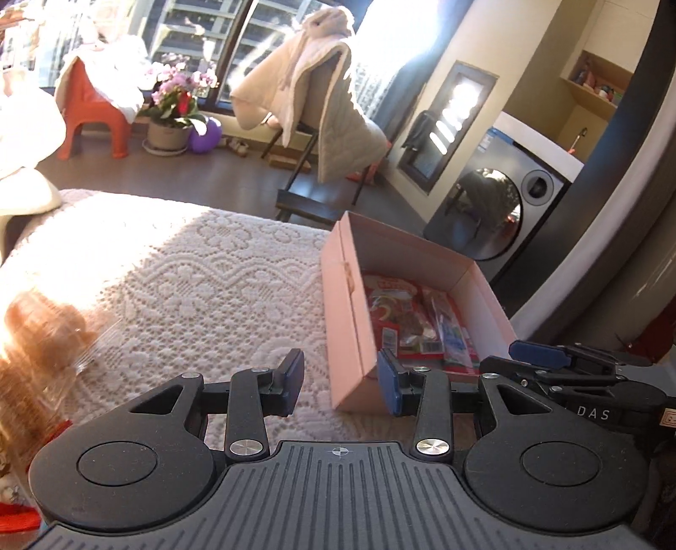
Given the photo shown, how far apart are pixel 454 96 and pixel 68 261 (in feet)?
7.319

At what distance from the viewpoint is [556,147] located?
1191mm

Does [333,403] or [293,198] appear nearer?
[333,403]

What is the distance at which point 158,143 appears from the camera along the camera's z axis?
1.378 meters

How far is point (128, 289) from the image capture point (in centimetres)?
21.9

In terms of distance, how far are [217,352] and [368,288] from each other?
18.6 cm

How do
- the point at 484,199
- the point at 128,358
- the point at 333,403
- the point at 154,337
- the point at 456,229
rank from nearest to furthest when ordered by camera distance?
the point at 128,358 → the point at 154,337 → the point at 333,403 → the point at 484,199 → the point at 456,229

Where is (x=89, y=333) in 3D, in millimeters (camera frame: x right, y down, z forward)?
(-166, 36, 160)

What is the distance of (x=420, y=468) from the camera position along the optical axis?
0.176 feet

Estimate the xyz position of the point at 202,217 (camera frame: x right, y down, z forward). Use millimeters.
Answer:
(-152, -69, 327)

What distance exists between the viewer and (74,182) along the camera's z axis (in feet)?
3.258

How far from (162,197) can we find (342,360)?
1299 mm

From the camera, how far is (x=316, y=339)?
0.900 ft

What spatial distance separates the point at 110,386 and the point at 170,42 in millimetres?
2328

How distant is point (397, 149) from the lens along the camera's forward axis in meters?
2.245

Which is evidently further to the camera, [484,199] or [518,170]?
[484,199]

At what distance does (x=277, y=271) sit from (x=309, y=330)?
74 millimetres

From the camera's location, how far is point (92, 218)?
0.246 metres

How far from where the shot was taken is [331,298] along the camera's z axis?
0.297 meters

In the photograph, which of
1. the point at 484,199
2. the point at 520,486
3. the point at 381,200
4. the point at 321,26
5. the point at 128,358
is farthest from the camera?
the point at 381,200

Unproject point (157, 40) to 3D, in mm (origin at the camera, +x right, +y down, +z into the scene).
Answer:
(-1234, -1616, 1416)

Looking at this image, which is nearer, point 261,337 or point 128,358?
point 128,358

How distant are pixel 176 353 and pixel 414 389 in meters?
0.179
